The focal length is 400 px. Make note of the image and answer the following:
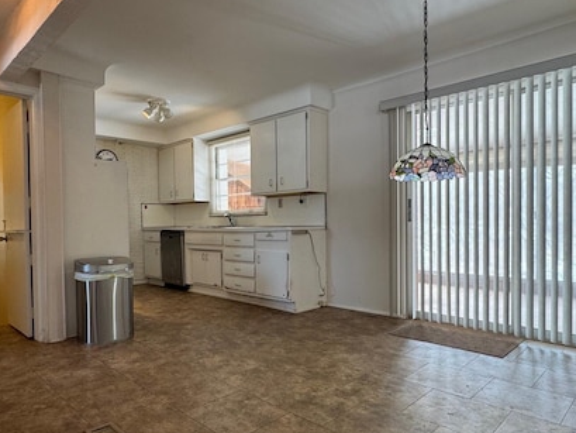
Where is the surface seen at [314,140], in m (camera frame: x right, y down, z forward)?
(0.30, -0.89, 4.73)

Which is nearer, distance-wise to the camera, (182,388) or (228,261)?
(182,388)

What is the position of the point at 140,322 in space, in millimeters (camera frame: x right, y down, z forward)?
(-1553, 1106, 3998)

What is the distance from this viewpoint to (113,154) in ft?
20.0

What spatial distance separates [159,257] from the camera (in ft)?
20.4

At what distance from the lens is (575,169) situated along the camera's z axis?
10.6 ft

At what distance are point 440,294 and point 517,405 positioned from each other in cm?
175

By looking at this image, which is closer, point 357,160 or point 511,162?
point 511,162

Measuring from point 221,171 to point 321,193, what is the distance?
202 cm

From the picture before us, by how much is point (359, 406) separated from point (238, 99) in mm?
3984

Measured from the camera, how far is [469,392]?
7.89 ft

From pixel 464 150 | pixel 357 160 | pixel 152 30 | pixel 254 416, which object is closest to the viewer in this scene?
pixel 254 416

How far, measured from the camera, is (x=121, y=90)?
4.51m

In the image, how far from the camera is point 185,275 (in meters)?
5.83

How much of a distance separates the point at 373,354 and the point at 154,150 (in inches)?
213

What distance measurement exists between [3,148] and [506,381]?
483cm

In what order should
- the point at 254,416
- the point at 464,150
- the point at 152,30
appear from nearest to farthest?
the point at 254,416, the point at 152,30, the point at 464,150

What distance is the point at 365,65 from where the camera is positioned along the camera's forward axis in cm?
410

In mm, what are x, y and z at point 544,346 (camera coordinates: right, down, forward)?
(2035, 1042, 3289)

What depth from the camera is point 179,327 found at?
3799 mm

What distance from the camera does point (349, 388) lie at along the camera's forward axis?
2.43m

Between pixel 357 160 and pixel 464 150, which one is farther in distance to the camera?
pixel 357 160

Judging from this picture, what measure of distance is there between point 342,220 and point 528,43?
7.75 ft
